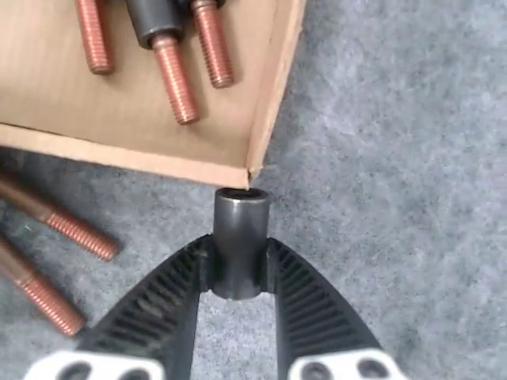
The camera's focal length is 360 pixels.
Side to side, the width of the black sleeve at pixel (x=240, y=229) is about 17 mm.
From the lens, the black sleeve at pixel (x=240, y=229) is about 116 mm away.
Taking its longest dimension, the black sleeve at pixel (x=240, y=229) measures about 37 mm.
